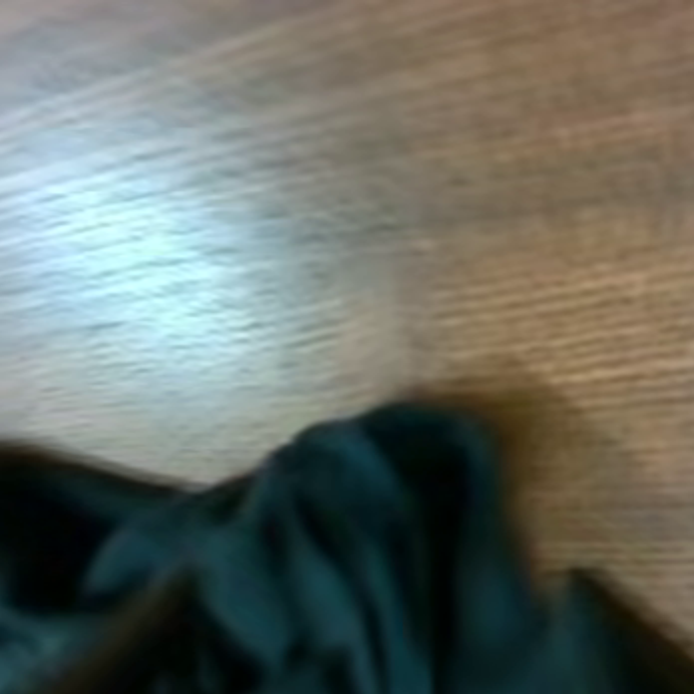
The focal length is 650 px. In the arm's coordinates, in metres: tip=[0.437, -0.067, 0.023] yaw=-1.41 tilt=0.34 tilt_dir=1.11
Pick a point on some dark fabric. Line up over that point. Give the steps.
Dark fabric: pixel (0, 585)
Spot straight below the gripper: (427, 531)
Offset right in the image: about -0.107 m
Offset up in the image: about -0.034 m
Image right, in the arm's axes = (cos(yaw), sin(yaw)) = (cos(-1.41), sin(-1.41)) = (0.160, -0.987)
Image up, in the arm's axes = (-sin(yaw), cos(yaw)) = (0.987, 0.160)
Move = offset right * image right + offset up * image up = -0.107 * (0.160, -0.987) + (-0.034) * (0.987, 0.160) = (-0.051, 0.100) m
Target = tip + move = (0.437, -0.067) + (-0.051, 0.100) = (0.386, 0.033) m
Distance to move = sqrt((-0.051)^2 + 0.100^2) = 0.112 m
Lined up before moving (within 0.02 m)? 0.112 >= 0.02, so no
